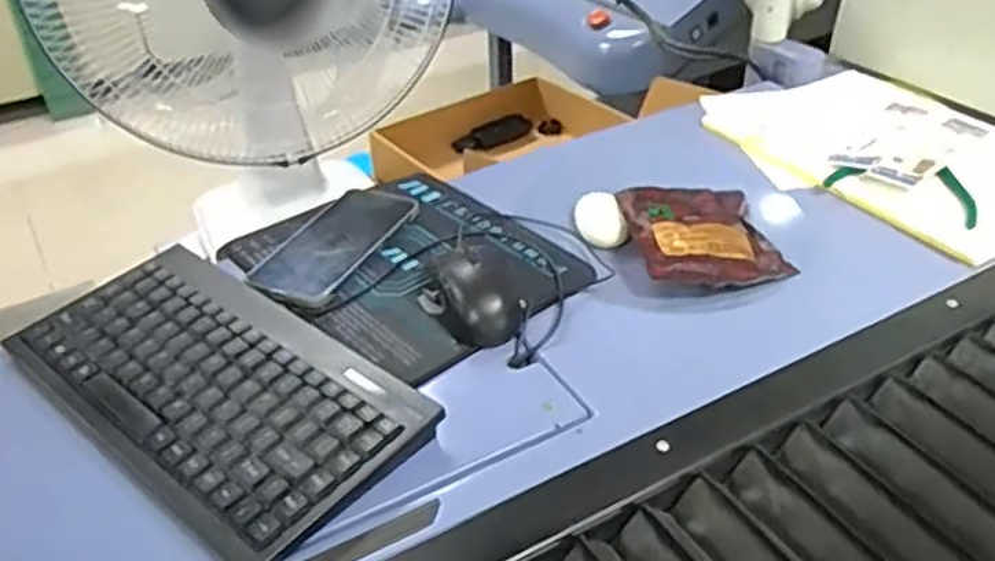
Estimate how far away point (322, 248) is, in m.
0.68
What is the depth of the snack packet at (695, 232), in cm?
71.6
